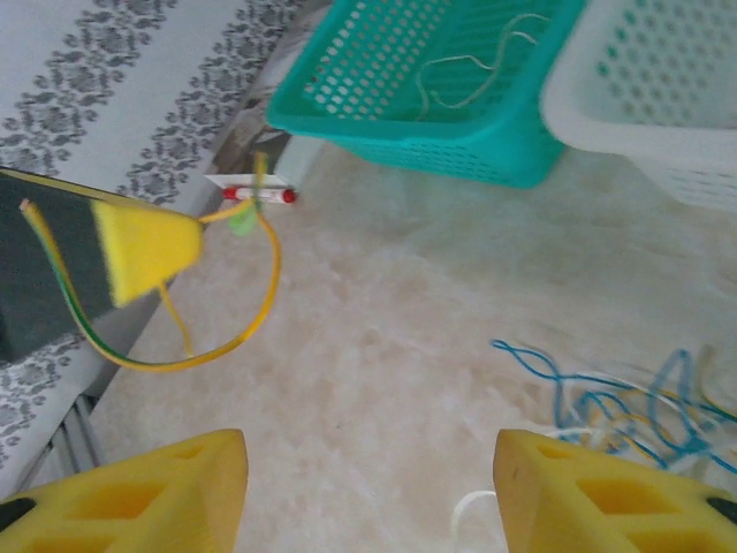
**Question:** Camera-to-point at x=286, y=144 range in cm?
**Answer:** 49.4cm

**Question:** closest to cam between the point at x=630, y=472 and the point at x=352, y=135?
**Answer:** The point at x=630, y=472

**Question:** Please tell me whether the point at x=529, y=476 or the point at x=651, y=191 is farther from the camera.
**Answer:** The point at x=651, y=191

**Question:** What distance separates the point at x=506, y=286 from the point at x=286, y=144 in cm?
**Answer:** 30.6cm

